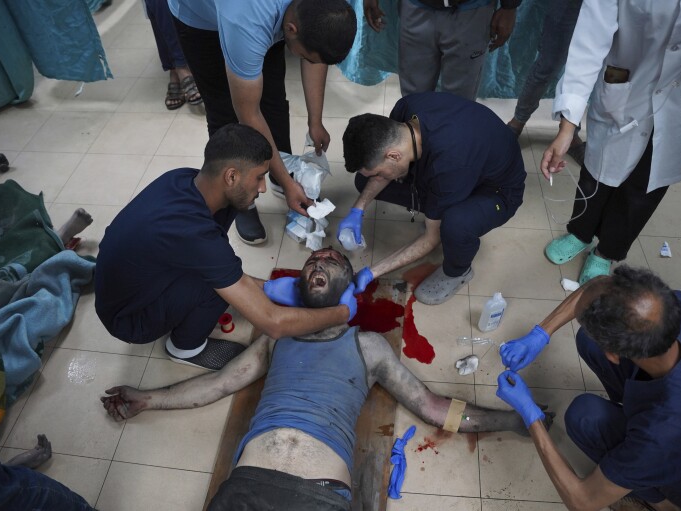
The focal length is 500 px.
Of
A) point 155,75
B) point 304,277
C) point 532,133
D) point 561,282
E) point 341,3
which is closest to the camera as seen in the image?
point 341,3

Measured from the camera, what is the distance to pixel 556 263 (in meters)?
2.60

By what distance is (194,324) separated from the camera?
6.90 feet

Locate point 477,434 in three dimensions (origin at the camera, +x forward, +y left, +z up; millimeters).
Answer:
(2001, -548, -716)

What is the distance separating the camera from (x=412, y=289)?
252 centimetres

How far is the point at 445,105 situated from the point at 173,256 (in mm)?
1236

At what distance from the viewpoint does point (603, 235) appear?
2438 millimetres

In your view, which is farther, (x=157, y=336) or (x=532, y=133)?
(x=532, y=133)

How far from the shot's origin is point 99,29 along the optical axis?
15.0ft

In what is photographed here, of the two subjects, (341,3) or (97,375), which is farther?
(97,375)

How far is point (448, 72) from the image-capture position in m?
2.67

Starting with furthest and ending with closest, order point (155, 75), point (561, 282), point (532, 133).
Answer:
point (155, 75), point (532, 133), point (561, 282)

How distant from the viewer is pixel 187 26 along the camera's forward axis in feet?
7.36

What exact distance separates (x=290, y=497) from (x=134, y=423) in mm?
917

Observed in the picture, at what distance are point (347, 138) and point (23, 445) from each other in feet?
5.99

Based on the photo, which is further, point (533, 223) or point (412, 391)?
point (533, 223)

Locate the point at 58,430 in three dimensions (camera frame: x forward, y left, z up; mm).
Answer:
(2107, 1182, -734)

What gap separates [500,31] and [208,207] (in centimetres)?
185

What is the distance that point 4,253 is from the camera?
2.57 metres

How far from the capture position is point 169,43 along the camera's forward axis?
11.7 ft

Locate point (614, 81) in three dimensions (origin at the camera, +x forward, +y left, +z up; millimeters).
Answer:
(1919, -1054, 669)

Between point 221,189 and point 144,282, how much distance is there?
17.5 inches

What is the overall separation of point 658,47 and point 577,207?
1009mm
